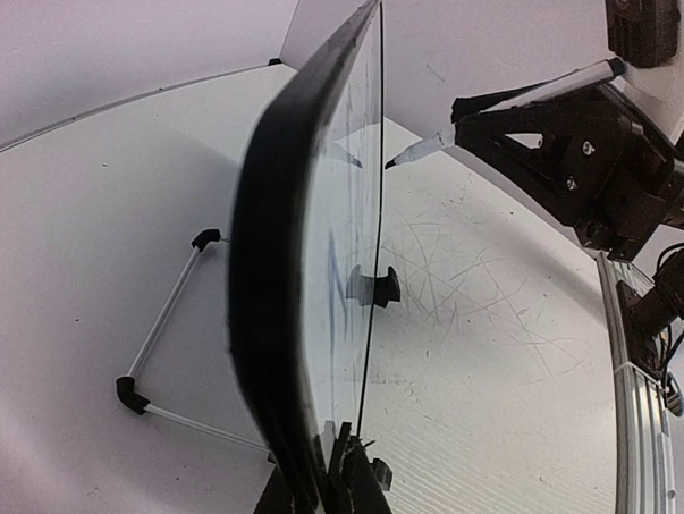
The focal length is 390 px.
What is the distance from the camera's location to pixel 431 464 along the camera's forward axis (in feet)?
0.792

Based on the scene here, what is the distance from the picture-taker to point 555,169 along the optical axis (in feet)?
0.585

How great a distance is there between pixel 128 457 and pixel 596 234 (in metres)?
0.277

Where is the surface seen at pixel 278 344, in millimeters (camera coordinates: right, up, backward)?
(-7, -10, -44)

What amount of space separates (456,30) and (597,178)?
1.775 ft

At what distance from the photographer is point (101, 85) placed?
395mm

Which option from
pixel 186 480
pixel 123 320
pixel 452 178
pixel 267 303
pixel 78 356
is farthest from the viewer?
pixel 452 178

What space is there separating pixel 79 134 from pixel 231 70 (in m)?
0.362

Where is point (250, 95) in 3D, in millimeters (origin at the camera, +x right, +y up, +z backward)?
(-138, 244, -540)

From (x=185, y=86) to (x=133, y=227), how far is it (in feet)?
1.013

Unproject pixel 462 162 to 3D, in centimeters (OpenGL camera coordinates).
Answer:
(21.9, 17.0, -66.7)

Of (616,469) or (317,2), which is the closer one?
(616,469)

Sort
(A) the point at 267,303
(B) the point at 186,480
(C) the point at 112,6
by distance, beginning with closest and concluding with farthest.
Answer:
(A) the point at 267,303 < (B) the point at 186,480 < (C) the point at 112,6

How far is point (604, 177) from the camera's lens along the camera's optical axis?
0.159 metres

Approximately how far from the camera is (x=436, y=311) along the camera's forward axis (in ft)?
1.157

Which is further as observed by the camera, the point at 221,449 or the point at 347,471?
the point at 221,449

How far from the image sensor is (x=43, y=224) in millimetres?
251

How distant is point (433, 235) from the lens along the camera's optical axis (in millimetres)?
444

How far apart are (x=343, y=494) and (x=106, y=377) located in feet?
0.648

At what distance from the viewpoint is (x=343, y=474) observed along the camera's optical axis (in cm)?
7.3

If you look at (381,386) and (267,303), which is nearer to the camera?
(267,303)

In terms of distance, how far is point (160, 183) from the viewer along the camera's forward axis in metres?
0.337

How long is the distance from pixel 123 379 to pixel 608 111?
0.302 meters
